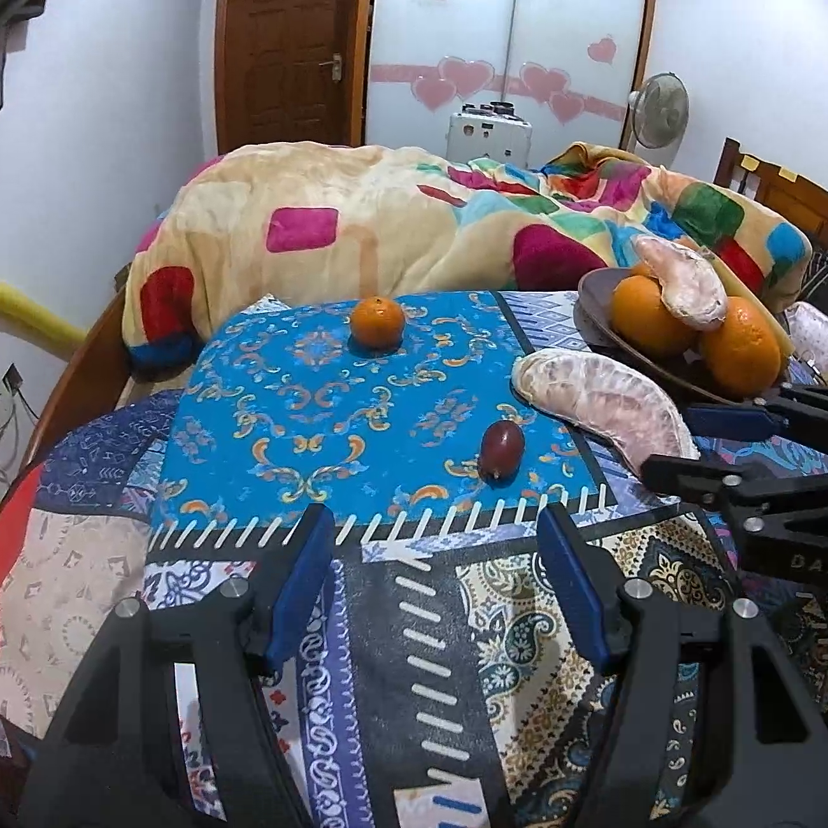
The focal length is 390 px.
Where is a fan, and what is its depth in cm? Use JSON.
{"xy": [660, 109], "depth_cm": 114.1}
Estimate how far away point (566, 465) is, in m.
0.175
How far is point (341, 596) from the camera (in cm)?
12.4
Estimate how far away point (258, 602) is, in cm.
6.8
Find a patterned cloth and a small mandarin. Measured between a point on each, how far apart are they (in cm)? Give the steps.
Patterned cloth: at (322, 395), depth ≈ 20.1 cm
Small mandarin: at (378, 322), depth ≈ 22.2 cm
Difference across the image ≈ 5.1 cm
Depth difference = 22.2 - 20.1 = 2.1 cm
Total distance = √(difference across the image² + depth difference²) = √(5.1² + 2.1²) = 5.5 cm
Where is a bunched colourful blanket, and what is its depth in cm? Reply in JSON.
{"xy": [373, 211], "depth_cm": 46.3}
